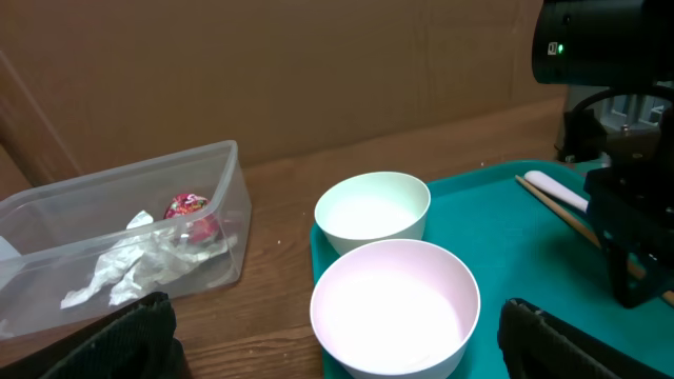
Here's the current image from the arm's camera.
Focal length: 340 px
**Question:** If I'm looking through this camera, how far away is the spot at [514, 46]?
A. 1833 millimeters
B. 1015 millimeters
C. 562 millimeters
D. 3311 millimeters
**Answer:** C

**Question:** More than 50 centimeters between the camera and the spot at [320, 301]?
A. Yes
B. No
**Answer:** B

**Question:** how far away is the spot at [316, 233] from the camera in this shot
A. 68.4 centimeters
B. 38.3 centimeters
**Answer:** B

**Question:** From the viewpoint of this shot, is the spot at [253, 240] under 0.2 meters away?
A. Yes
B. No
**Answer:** B

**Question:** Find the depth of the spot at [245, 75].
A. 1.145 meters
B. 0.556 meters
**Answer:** B

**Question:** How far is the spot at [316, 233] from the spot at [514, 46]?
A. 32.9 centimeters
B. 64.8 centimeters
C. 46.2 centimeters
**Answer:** C

